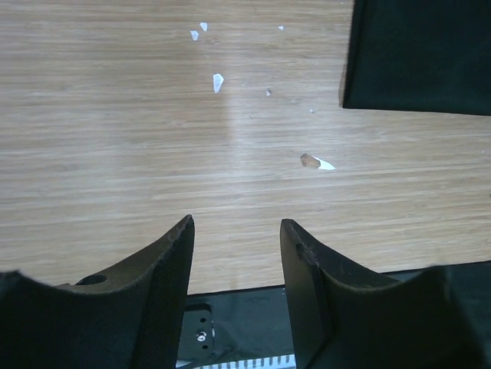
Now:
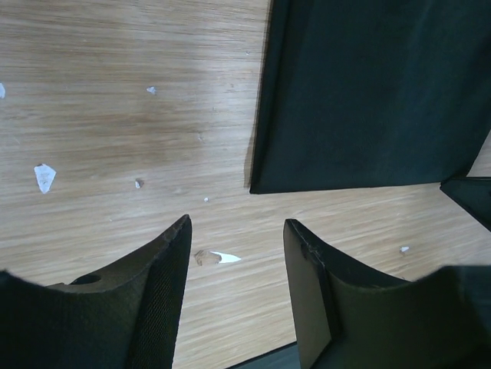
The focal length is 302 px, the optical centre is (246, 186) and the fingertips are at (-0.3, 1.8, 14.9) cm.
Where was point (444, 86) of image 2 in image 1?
out of view
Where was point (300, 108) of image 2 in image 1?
[380, 40]
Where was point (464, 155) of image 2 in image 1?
out of view
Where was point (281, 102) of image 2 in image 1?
[367, 35]
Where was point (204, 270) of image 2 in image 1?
[307, 173]
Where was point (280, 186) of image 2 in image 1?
[366, 103]
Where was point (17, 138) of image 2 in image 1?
[207, 56]
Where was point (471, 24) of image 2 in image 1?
out of view
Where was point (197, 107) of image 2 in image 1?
[309, 40]
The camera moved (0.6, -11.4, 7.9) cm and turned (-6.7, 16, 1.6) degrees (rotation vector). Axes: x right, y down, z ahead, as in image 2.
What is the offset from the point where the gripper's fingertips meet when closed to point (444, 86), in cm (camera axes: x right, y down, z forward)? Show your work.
In image 1: out of view, so can't triangulate
Depth by eye ≈ 23.5 cm
Right of the camera ≈ 15.6 cm
Down from the camera ≈ -7.9 cm
From the fingertips = (right, down, depth) - fingertips = (15.6, -7.9, 23.5) - (-0.3, 1.8, 14.9) = (15.9, -9.7, 8.6) cm
Between the fingers? no
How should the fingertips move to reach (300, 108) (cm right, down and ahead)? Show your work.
In image 1: (380, 40)
Lens distortion: small
With the camera's turn undone = (380, 40) rotated by (6.7, -16, -1.6) degrees = (289, 5)
Parallax in y = 5 - 108 = -103 px
Pixels from centre = 5 - 186 = -181 px
Depth = (focal length · move down - pixels from centre · move ahead) / parallax = (302 · (-11.4) - (-181) · 7.9) / (-103) = (-3442.8 - (-1429.9)) / (-103) = -2012.9 / (-103) = 19.5 cm
Right of the camera = (x - centre x) · depth / focal length = (300 - 246) · 19.5 / 302 = 3.5 cm
Down from the camera = (y - centre y) · depth / focal length = (108 - 186) · 19.5 / 302 = -5.0 cm
From the fingertips = (right, down, depth) - fingertips = (3.5, -5.0, 19.5) - (-0.3, 1.8, 14.9) = (3.8, -6.8, 4.6) cm
Between the fingers? no
